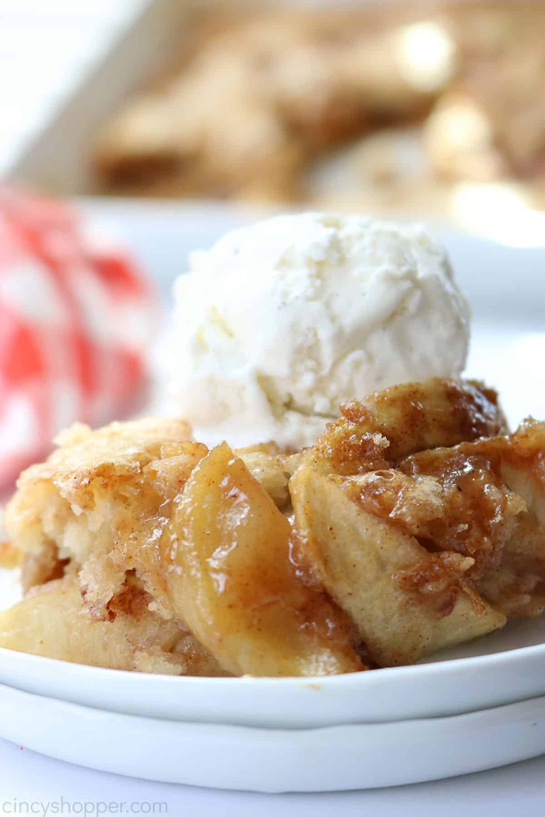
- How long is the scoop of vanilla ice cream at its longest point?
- 2.4 in, roughly.
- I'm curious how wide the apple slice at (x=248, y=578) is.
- Somewhere near 0.9 in.
